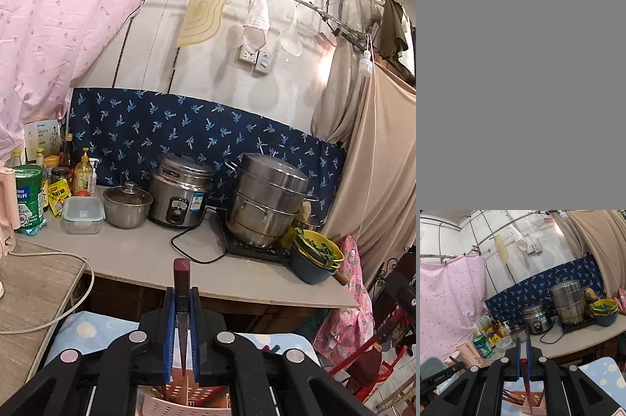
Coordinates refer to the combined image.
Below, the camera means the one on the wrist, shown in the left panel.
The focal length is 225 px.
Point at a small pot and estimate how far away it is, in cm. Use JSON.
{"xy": [127, 203], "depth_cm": 76.2}
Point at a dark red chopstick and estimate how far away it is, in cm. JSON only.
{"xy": [181, 287], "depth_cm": 10.7}
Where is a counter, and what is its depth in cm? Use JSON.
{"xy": [145, 250], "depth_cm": 72.5}
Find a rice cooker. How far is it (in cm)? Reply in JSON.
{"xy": [180, 195], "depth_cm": 80.3}
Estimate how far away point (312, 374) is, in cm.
5.4
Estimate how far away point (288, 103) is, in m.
0.956
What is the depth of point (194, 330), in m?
0.085
